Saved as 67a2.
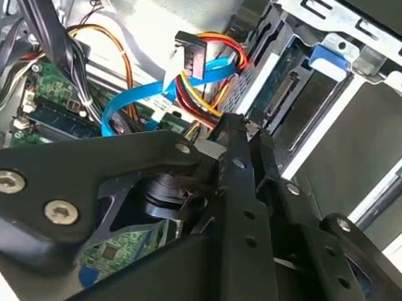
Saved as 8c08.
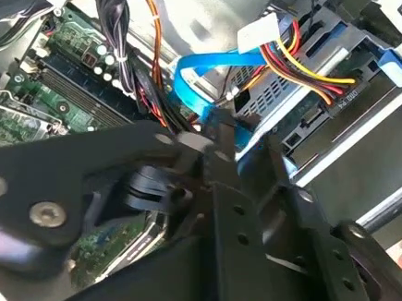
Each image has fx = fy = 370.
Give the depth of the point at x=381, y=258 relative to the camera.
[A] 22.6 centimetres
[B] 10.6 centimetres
B
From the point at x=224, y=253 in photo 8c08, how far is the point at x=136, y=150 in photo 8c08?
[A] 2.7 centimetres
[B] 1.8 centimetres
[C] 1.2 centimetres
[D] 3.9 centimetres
D
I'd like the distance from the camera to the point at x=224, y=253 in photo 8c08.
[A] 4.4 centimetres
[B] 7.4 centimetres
B
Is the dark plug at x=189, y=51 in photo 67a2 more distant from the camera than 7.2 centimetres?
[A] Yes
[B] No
A
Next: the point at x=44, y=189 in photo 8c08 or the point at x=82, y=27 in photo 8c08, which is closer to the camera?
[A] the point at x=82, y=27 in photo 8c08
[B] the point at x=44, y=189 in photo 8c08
B
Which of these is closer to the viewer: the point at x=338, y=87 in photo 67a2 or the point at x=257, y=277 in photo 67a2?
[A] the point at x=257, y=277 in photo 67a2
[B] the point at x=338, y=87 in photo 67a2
A
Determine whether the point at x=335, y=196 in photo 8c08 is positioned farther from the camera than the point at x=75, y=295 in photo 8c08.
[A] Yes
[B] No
A
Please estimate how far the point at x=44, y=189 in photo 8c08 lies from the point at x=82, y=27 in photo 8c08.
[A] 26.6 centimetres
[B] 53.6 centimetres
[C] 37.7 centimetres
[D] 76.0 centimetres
A
